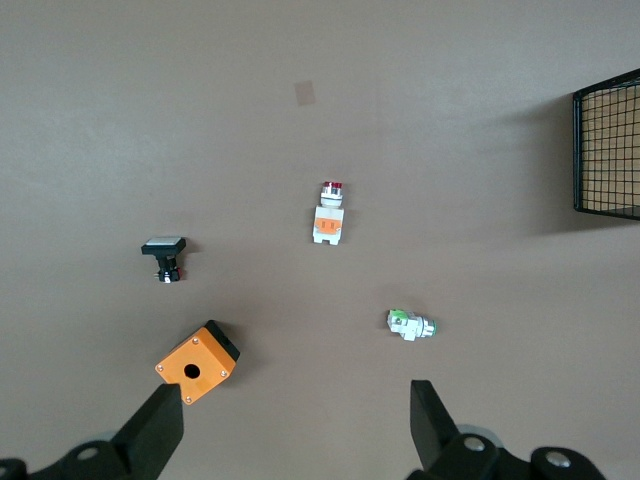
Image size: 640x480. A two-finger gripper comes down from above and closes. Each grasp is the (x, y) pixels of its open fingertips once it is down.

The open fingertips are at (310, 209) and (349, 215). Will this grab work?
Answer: Yes

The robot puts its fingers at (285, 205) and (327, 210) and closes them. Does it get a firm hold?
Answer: No

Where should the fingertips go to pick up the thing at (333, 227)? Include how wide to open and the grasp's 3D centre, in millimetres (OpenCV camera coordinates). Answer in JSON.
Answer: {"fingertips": [[309, 208], [350, 215]], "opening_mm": 57, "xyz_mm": [9, -44, 530]}

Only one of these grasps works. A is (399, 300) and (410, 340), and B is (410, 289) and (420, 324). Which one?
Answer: A

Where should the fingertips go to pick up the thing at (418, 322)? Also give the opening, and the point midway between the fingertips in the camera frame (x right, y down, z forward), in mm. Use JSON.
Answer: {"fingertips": [[382, 315], [437, 329]], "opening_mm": 81, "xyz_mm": [124, 111, 553]}

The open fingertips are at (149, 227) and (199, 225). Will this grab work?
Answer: No

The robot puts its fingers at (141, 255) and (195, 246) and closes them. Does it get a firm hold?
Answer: Yes

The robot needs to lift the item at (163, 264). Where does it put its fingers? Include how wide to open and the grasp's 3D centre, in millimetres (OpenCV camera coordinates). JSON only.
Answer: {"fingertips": [[138, 255], [197, 248]], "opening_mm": 86, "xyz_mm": [-219, 11, 545]}

